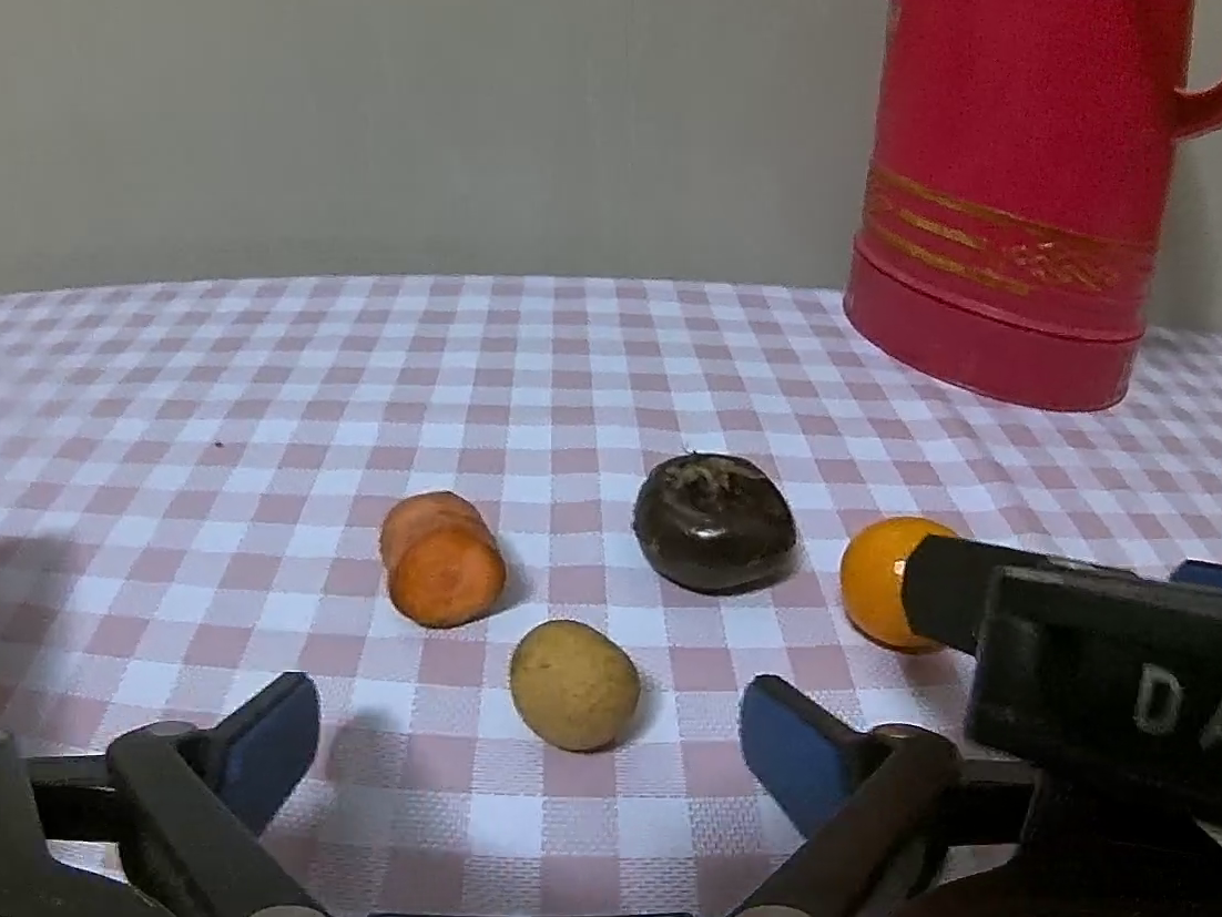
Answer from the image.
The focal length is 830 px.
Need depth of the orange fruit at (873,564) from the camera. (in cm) 18.7
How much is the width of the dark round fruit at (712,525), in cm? 4.2
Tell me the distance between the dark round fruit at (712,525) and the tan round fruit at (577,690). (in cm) 6.5
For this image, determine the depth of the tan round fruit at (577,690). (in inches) 6.2
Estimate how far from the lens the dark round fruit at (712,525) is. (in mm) 203
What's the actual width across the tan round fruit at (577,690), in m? 0.028
